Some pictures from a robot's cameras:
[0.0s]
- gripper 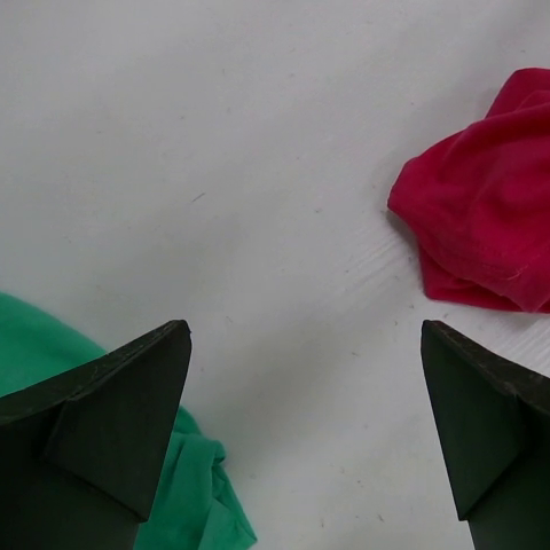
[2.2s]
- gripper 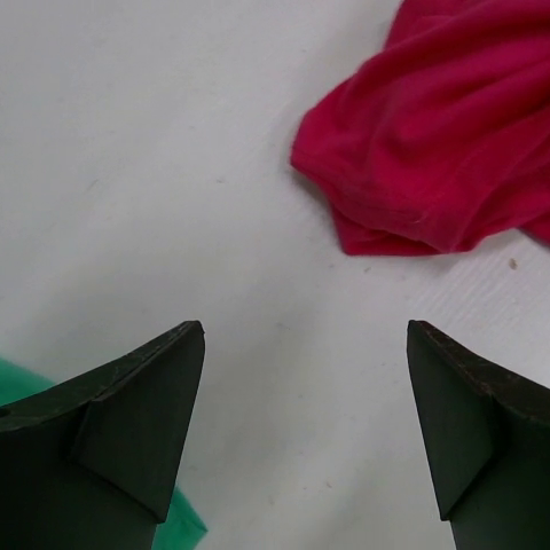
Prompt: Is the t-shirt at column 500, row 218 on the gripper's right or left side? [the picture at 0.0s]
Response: right

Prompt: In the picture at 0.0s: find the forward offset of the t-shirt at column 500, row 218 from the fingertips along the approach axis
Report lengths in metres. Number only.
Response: 0.084

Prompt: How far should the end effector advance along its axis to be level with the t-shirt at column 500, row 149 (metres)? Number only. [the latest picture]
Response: 0.091

